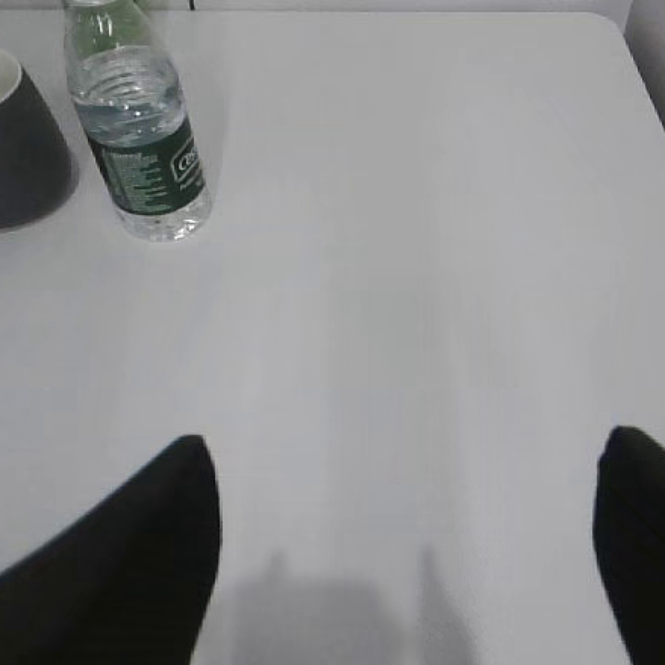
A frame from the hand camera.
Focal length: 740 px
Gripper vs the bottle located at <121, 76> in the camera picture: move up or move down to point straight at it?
up
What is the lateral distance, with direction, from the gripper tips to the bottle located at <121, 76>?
left 14.5 cm
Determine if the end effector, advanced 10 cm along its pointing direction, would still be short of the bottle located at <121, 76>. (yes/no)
yes
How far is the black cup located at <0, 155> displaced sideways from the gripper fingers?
left 22.5 cm
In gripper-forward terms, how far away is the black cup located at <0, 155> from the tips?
33.2 cm
